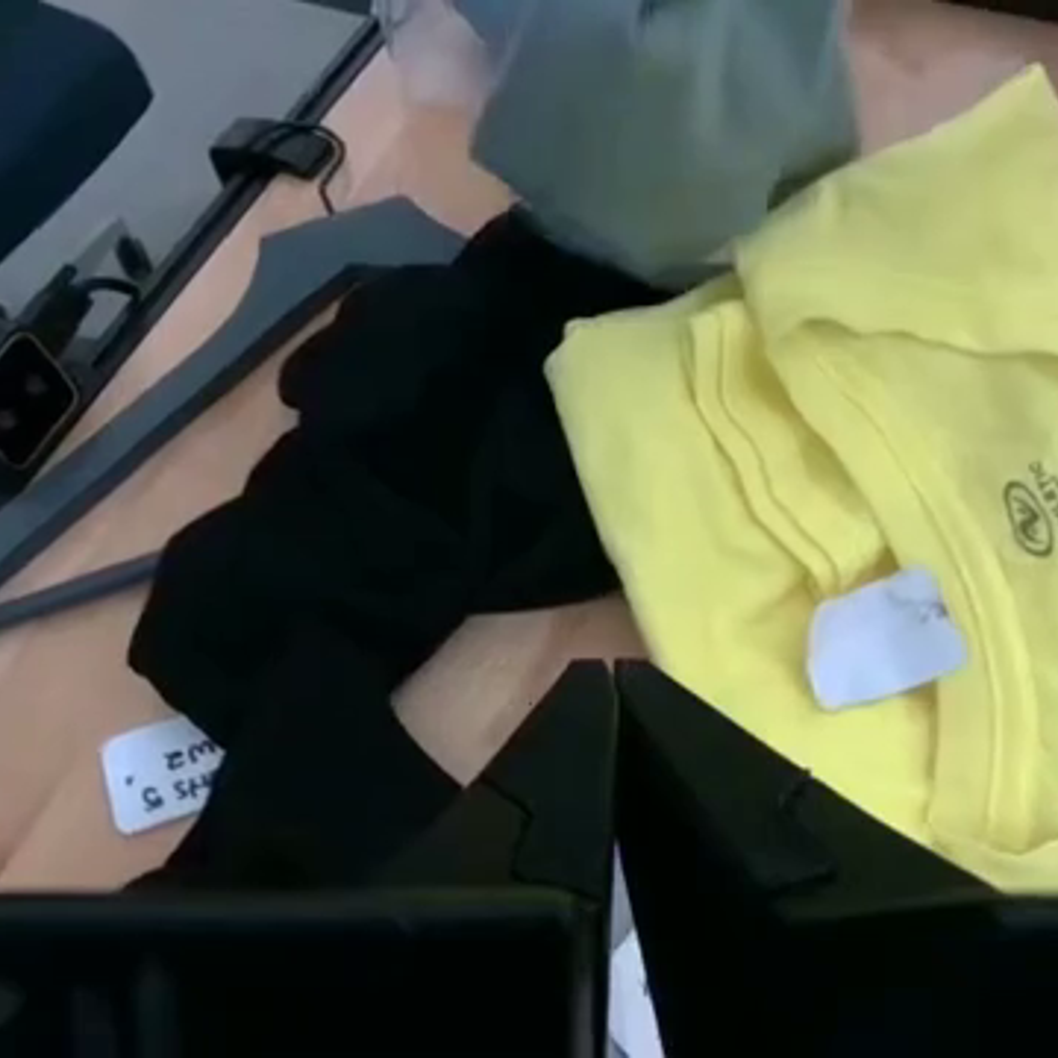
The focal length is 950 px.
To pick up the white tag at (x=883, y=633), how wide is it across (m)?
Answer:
0.045 meters.
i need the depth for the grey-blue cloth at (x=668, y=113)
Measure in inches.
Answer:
12.0 inches.
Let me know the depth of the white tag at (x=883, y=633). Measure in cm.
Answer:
29.5 centimeters.
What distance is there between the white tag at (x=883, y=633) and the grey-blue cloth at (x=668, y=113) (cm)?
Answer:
17.9 centimeters.
